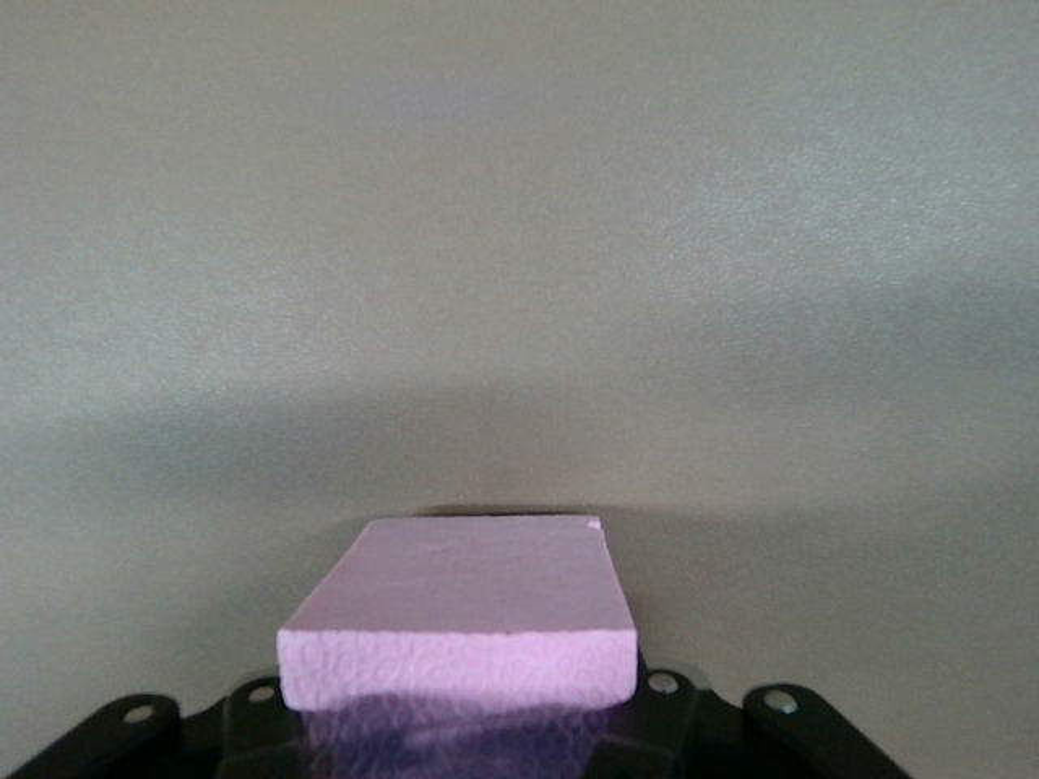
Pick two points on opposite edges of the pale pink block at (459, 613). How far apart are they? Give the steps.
True span ~ 5.9 cm
Edge pixels: (294, 613), (629, 613)
Span in pixels = 629 - 294 = 335 px
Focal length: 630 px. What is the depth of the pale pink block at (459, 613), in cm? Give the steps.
Distance = focal length * true span / span in pixels = 630 * 5.9 / 335 = 11.1 cm
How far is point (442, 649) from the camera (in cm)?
10.5
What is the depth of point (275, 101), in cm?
17.1
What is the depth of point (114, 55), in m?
0.173
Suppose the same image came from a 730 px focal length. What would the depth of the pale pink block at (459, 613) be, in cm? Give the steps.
Distance = focal length * true span / span in pixels = 730 * 5.9 / 335 = 12.9 cm
